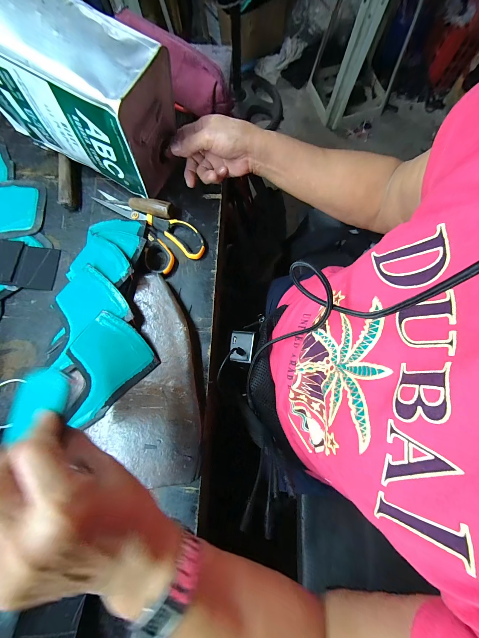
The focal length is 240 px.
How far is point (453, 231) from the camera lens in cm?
16.5

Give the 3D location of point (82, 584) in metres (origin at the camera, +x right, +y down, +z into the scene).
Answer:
(-0.094, 0.159, 0.146)

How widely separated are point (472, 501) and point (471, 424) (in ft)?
0.134

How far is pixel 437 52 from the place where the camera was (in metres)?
1.119

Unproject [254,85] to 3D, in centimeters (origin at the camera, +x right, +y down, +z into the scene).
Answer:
(7.9, -124.6, 129.6)

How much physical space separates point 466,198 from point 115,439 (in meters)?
0.406

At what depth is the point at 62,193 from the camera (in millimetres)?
377

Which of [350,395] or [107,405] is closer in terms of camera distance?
[350,395]

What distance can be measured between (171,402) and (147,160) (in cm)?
34.0

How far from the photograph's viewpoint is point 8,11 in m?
0.240

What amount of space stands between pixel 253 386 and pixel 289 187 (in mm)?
288

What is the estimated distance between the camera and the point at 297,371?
26.1 centimetres

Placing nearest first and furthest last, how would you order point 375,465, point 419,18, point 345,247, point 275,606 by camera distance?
point 375,465 → point 275,606 → point 345,247 → point 419,18

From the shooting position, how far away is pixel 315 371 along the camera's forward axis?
255 millimetres

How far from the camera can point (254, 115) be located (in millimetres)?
1297

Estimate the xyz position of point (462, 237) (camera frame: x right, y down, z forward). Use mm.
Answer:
(146, -53, 160)

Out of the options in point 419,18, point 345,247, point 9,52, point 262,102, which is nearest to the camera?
point 9,52

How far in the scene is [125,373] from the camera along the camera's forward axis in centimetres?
31.0

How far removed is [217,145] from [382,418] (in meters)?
0.359

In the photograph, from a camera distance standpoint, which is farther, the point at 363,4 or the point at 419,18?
the point at 419,18

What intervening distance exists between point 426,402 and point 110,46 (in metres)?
0.429

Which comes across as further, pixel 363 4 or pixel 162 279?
pixel 363 4

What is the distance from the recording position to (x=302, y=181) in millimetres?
340
